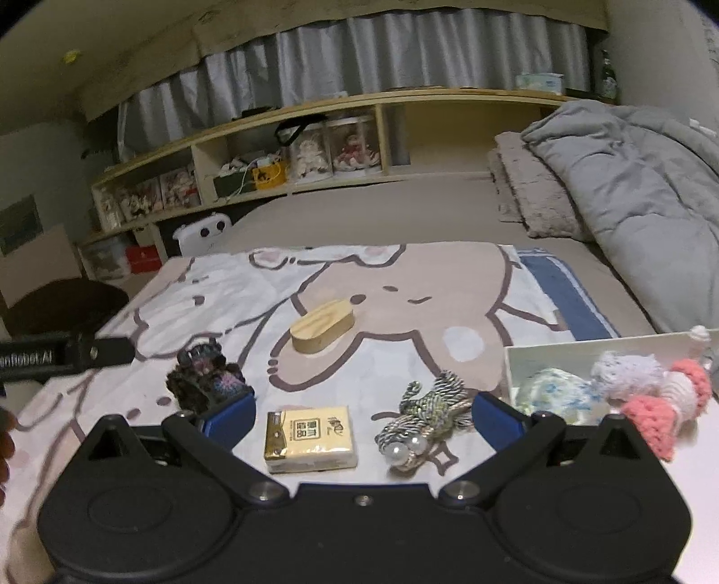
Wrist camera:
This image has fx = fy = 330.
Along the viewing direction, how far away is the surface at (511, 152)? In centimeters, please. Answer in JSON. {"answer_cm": 75.7}
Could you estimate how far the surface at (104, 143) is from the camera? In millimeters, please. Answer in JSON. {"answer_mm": 1751}
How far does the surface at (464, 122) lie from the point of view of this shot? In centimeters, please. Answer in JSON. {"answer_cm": 109.7}
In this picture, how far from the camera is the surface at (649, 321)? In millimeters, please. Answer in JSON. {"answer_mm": 367}
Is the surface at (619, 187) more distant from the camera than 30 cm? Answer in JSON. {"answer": true}
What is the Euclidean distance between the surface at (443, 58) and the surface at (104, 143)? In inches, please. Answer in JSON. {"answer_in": 98.6}
